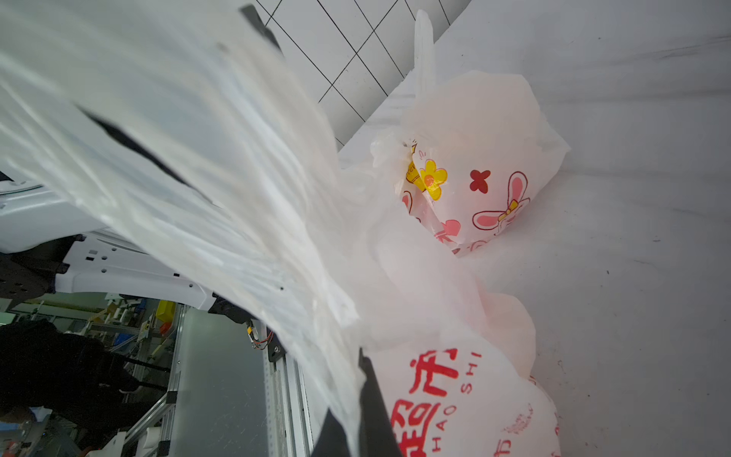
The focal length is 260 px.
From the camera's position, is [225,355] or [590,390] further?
[225,355]

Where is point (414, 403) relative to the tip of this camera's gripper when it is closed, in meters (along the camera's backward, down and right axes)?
(-0.004, 0.013, 0.023)

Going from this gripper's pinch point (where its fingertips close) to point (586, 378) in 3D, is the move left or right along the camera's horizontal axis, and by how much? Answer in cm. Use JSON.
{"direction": "right", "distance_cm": 20.4}

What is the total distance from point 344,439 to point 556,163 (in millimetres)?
344

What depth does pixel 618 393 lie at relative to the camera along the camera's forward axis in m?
0.210

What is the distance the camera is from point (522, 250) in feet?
0.974

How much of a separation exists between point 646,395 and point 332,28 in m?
0.664

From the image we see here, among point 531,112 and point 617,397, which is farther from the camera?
point 531,112

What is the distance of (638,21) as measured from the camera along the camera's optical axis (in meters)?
0.313

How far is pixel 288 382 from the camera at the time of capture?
46.3cm

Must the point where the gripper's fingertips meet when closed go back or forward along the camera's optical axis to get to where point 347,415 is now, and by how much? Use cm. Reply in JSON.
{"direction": "back", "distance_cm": 2.8}

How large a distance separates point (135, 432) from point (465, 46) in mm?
1243

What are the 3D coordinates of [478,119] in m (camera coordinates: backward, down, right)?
(-0.265, -0.105, 0.129)

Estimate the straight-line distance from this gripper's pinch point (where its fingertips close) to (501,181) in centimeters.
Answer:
24.6

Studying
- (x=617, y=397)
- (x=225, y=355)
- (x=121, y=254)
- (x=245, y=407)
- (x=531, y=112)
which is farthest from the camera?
(x=225, y=355)

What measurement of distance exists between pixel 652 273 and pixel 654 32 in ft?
0.896

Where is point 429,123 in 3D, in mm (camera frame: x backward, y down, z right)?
(-278, -106, 81)

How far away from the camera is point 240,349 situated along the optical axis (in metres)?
0.599

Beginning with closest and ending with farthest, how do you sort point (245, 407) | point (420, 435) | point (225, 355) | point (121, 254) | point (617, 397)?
1. point (420, 435)
2. point (617, 397)
3. point (121, 254)
4. point (245, 407)
5. point (225, 355)

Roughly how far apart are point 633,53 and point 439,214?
0.295m

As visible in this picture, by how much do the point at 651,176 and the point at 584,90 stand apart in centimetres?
13.6

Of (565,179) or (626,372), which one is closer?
(626,372)

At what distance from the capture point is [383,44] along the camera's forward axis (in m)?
0.574

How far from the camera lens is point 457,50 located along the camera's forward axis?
1.709 ft

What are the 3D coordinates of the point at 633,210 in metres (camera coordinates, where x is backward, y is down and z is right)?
(-0.248, -0.016, 0.272)

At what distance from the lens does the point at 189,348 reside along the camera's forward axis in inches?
30.49

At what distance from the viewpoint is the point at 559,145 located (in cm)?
29.8
